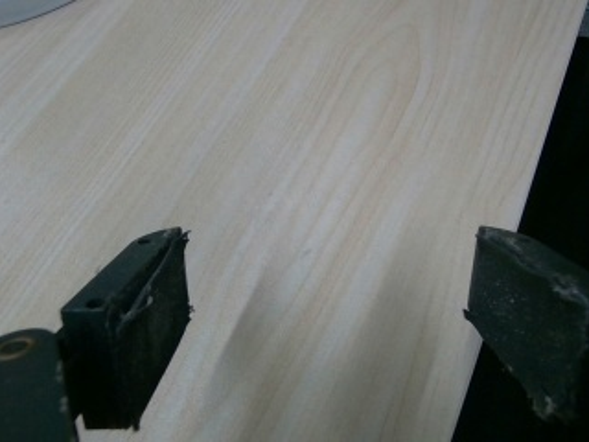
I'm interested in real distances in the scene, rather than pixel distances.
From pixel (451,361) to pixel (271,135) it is 3.9 inches.
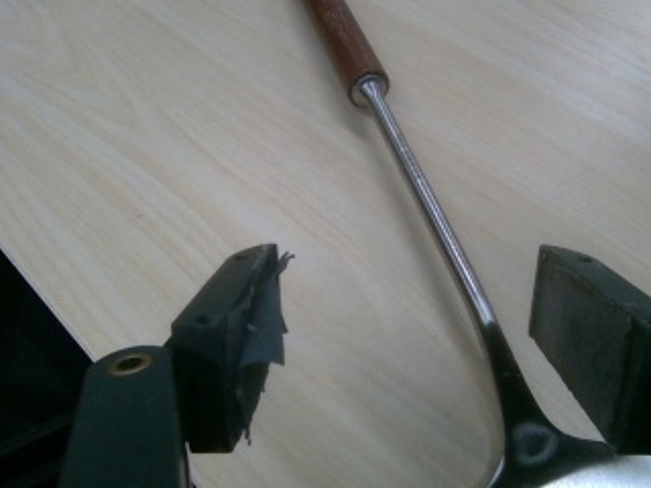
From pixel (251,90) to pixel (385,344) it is 4.9 inches.
